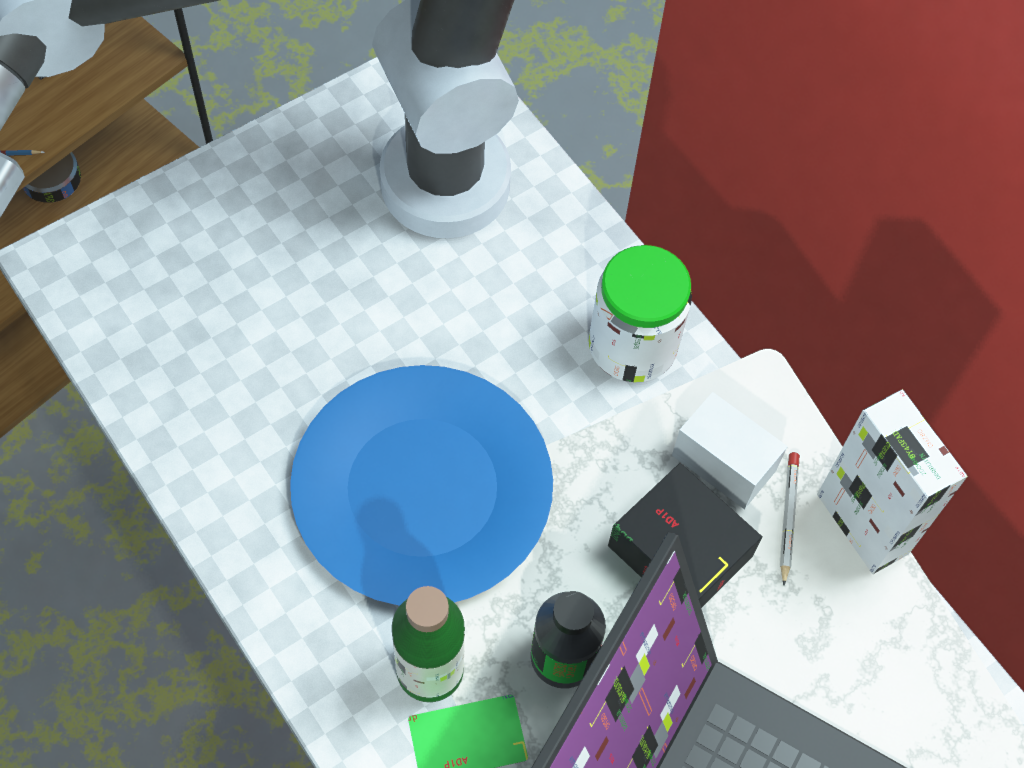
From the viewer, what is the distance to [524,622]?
48.84 inches

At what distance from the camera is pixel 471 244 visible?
1404 millimetres

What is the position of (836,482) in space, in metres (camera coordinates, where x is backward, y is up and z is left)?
(-1.254, -0.081, -0.267)

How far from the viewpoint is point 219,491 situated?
1284 millimetres

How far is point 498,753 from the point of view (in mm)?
1191

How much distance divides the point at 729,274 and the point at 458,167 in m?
0.726

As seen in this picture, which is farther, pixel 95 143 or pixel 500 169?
pixel 95 143

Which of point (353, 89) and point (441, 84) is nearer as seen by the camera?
point (441, 84)

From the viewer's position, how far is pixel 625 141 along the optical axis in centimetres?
259.5

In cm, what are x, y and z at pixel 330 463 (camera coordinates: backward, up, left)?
(-128.8, -6.7, 15.3)

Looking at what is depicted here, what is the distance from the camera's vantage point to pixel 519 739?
1196mm

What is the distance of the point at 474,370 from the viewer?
1344mm

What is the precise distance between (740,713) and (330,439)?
408 mm

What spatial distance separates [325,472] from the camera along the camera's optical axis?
4.210ft

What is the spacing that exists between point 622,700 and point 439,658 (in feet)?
0.456

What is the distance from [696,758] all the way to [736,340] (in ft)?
3.196

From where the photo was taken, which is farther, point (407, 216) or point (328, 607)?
point (407, 216)
